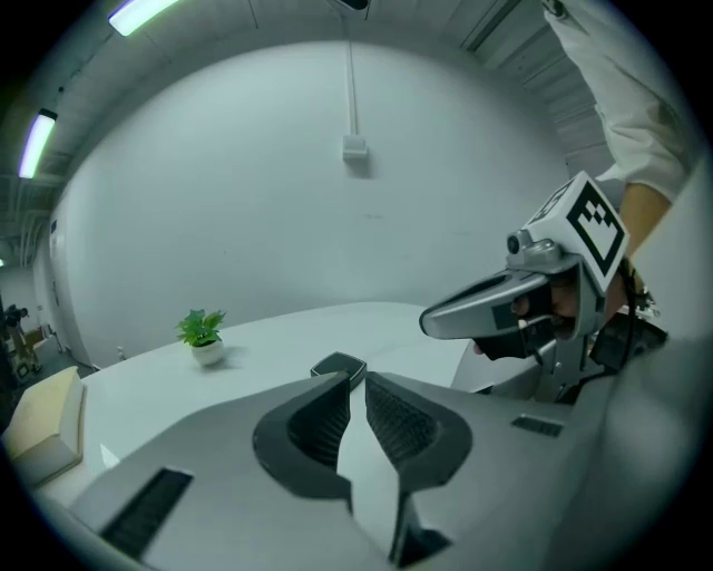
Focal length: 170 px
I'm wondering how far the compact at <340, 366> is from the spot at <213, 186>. The distance is about 80.8 cm.
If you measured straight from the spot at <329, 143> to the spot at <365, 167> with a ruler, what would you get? Roughly 17.7 cm.
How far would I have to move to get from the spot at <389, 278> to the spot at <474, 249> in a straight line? approx 44.2 cm
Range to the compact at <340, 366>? Looks like 23.9 cm.
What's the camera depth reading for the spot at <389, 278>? It's 64.9 cm away.
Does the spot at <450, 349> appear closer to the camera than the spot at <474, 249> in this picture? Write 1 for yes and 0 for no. 1
